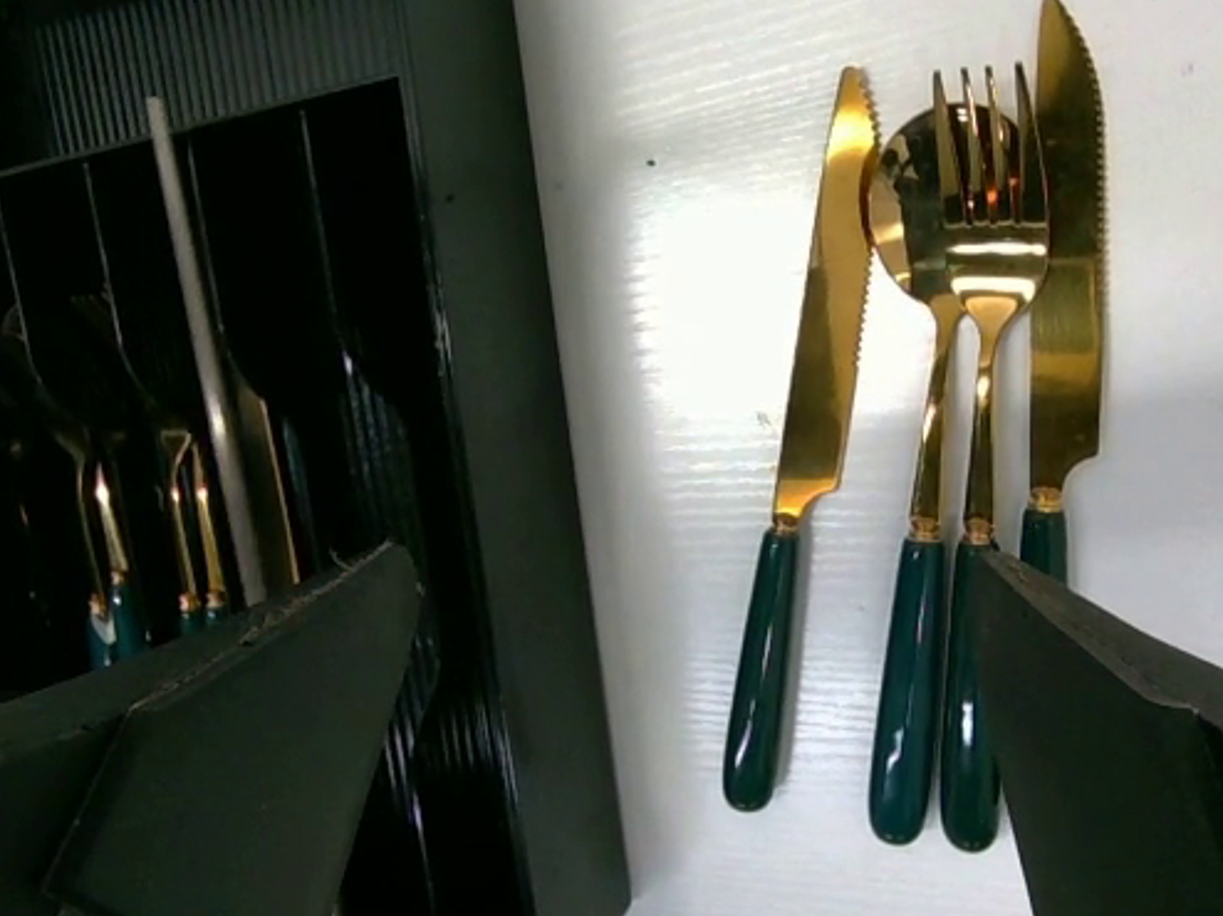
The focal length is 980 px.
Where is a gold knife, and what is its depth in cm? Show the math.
Position in the image: (1068, 310)
Opposite edges: (1044, 289), (1106, 291)
Apparent size = sqrt((1106 - 1044)^2 + (291 - 289)^2) = 62 px
Actual size ≈ 1.4 cm
Depth = focal length * actual size / apparent size = 980 * 1.4 / 62 = 22.1 cm
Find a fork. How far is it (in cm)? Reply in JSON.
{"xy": [1003, 241], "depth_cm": 22.1}
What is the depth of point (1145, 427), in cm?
22.4
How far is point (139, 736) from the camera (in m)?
0.081
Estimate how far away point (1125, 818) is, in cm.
9.1
